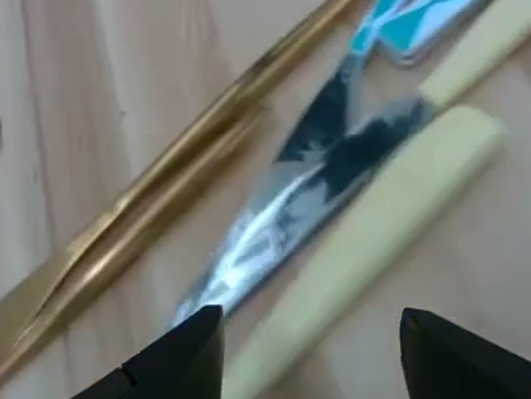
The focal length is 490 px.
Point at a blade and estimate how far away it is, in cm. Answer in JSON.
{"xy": [297, 201], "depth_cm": 14.7}
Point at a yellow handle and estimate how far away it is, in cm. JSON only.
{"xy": [429, 171], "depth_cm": 13.0}
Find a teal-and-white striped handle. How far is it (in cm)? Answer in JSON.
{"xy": [411, 31], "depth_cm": 15.7}
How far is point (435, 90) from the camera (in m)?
0.148
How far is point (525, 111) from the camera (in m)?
0.146
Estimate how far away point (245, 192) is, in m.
0.155
